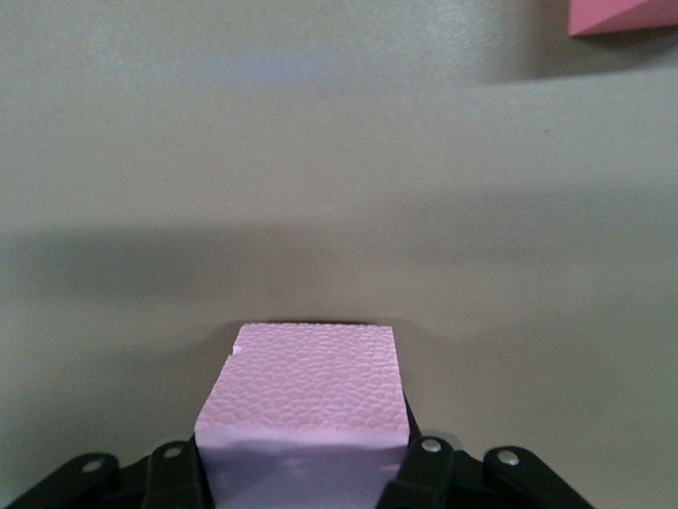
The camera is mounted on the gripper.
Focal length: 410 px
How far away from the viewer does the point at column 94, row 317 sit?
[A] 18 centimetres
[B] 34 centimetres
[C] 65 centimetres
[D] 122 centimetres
A
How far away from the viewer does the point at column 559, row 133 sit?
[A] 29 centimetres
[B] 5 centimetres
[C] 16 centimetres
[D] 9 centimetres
C
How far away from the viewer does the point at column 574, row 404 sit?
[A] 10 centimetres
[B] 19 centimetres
B
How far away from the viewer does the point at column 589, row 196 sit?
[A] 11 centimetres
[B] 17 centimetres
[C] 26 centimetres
B
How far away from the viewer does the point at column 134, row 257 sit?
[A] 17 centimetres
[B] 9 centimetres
A
